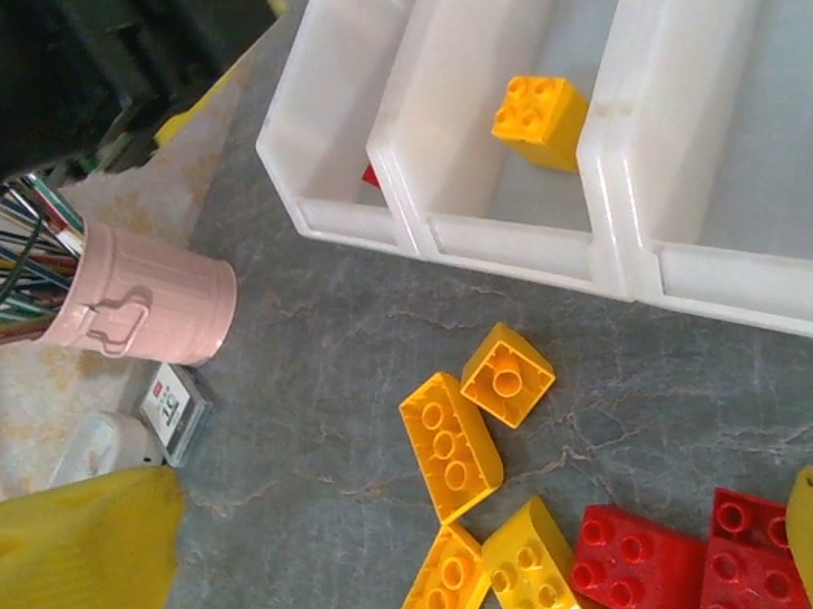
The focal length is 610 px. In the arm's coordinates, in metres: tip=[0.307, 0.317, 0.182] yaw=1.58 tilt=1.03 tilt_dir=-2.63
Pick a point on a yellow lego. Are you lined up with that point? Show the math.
Yellow lego: at (542, 119)
Going straight down, the gripper lands at: (760, 508)
Gap right in the image ≈ -0.061 m
Gap up in the image ≈ 0.168 m
Image right, in the arm's axes = (cos(yaw), sin(yaw)) = (cos(1.58), sin(1.58)) = (-0.009, 1.000)
Image up, in the arm's axes = (-sin(yaw), cos(yaw)) = (-1.000, -0.009)
Move = gap right × image right + gap up × image up = -0.061 × (-0.009, 1.000) + 0.168 × (-1.000, -0.009) = (-0.167, -0.063) m
Target = tip + move = (0.307, 0.317) + (-0.167, -0.063) = (0.140, 0.254) m
Distance to move = √((-0.167)² + (-0.063)²) = 0.178 m
Lined up (within 0.02 m)? 0.178 ≥ 0.02, so no
